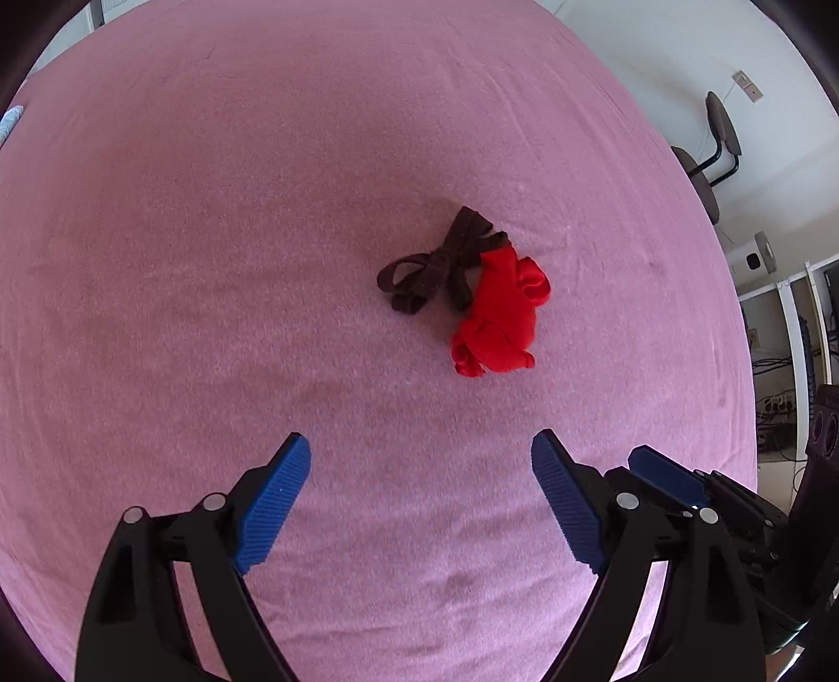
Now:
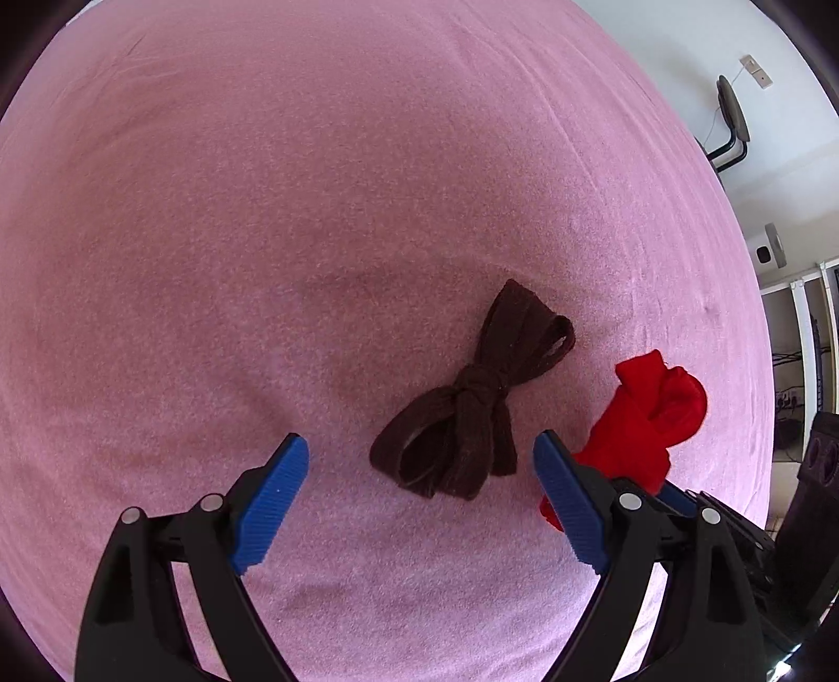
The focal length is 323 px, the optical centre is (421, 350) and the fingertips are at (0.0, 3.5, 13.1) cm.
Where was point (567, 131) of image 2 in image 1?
[525, 132]
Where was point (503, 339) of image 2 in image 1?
[458, 231]
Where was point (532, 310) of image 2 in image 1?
[477, 218]
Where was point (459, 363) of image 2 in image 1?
[434, 247]
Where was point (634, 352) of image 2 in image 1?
[566, 270]
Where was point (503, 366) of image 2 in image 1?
[458, 247]
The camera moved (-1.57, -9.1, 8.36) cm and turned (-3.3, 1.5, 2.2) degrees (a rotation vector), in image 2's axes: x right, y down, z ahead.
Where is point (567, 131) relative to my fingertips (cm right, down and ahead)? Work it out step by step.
In image 1: (525, 132)
Lens distortion: too large to triangulate
Estimated depth ≈ 18.9 cm
Right of the camera ≈ 11.4 cm
Down from the camera ≈ -17.1 cm
From the fingertips = (right, down, depth) - fingertips = (11.4, -17.1, 18.9) - (0.0, 3.5, 13.1) = (11.4, -20.6, 5.8) cm
If I closed now, would that point be between the fingertips? no
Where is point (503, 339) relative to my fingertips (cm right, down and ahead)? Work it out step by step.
In image 1: (458, 231)
Lens distortion: too large to triangulate
Estimated depth ≈ 12.5 cm
Right of the camera = (x - centre x) · depth / focal length = (503 - 421) · 12.5 / 323 = 3.2 cm
Down from the camera = (y - centre y) · depth / focal length = (339 - 350) · 12.5 / 323 = -0.4 cm
From the fingertips = (right, down, depth) - fingertips = (3.2, -0.4, 12.5) - (0.0, 3.5, 13.1) = (3.2, -3.9, -0.6) cm
If I closed now, would that point be between the fingertips? no
